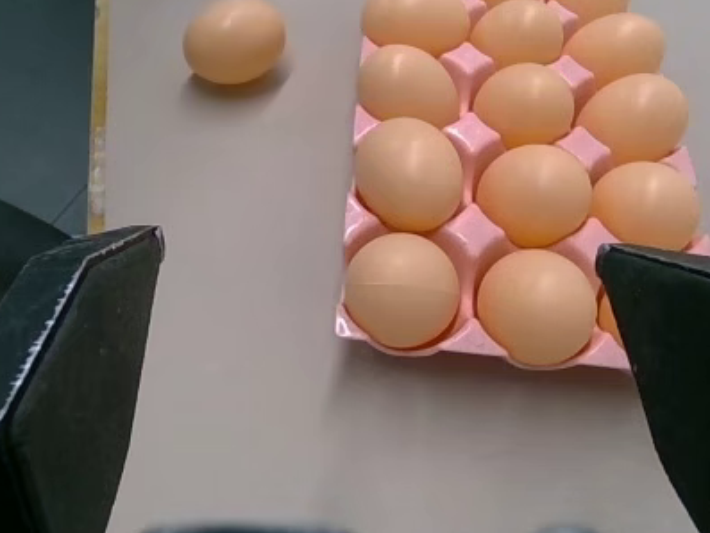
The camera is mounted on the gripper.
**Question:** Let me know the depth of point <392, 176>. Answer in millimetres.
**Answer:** Close to 249 mm.

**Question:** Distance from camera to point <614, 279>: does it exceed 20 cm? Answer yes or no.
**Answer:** No.

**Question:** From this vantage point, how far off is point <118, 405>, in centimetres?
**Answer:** It's about 8.3 cm away.

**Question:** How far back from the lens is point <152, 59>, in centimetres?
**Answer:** Its depth is about 33.2 cm.

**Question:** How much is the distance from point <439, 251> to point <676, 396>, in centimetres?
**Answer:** Approximately 15.5 cm.

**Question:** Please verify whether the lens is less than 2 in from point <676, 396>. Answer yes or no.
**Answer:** No.

